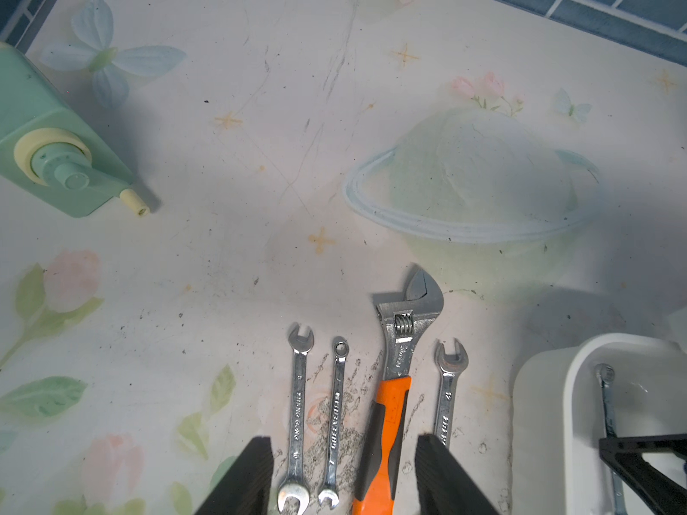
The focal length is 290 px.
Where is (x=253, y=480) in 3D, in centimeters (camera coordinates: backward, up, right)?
(-7.0, -5.3, -2.3)

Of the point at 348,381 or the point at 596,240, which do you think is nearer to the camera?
the point at 348,381

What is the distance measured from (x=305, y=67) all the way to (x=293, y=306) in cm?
22.6

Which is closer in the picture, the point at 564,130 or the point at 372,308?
the point at 372,308

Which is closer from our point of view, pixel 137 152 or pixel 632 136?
pixel 137 152

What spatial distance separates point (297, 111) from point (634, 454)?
0.364m

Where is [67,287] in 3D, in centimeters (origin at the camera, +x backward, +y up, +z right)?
(-21.6, -2.1, -20.8)

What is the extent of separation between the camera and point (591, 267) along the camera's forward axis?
279mm

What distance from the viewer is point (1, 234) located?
220mm

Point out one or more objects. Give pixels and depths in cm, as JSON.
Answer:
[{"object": "orange-handled adjustable wrench", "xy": [386, 428], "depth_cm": 20.4}, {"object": "open-end spanners", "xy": [299, 401], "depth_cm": 21.3}]

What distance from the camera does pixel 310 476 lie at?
0.202 metres

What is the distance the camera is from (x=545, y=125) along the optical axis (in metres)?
0.320

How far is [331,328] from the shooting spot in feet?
0.762

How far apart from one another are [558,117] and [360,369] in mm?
334

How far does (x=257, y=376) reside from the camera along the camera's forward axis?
216 mm

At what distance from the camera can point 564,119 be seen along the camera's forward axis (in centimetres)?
32.7

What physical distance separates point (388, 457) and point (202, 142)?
285 millimetres

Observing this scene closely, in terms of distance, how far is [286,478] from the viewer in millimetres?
199
